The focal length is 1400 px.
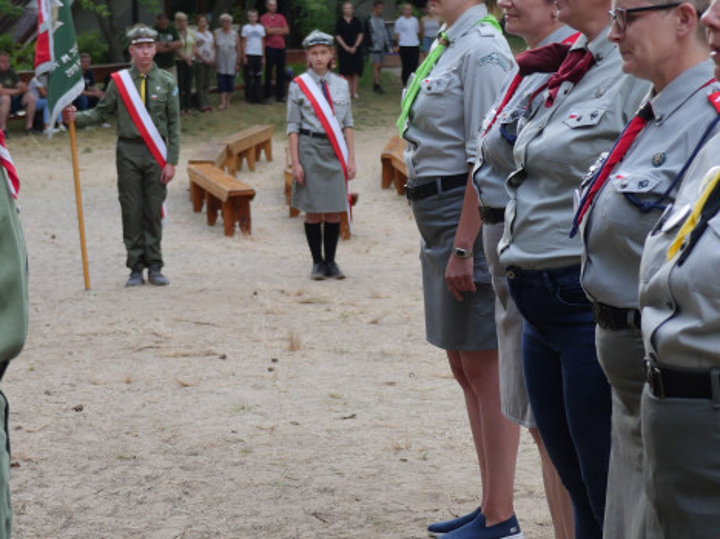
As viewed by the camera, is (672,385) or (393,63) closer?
(672,385)

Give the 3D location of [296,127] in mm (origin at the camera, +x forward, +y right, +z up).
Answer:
(11580, -518, 1175)

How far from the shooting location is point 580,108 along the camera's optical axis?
373 cm

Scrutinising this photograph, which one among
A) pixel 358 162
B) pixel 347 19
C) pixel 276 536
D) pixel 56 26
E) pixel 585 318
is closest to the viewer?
pixel 585 318

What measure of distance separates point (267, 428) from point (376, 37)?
23.1 meters

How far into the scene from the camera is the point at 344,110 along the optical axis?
472 inches

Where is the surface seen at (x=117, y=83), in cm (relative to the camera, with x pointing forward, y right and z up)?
(1108, -190, 146)

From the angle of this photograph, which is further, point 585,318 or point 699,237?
point 585,318

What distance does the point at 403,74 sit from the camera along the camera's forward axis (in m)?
29.7

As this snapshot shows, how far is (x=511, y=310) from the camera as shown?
4272 millimetres

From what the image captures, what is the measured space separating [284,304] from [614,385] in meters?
7.26

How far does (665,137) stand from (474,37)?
1988 millimetres

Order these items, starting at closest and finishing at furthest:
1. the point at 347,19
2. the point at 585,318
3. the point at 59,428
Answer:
the point at 585,318 → the point at 59,428 → the point at 347,19

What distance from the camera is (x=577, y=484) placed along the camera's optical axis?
3.82m

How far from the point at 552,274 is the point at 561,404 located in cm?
40

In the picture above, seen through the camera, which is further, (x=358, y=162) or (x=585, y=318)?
(x=358, y=162)

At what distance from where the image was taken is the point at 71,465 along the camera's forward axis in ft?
20.8

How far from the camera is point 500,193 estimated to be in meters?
4.32

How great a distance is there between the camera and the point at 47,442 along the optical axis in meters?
6.73

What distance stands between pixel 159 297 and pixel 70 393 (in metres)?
3.06

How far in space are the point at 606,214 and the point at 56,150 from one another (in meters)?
19.4

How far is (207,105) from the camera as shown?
26.5 m

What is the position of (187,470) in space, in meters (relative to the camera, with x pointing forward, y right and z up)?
(6.26, -0.76, -0.89)
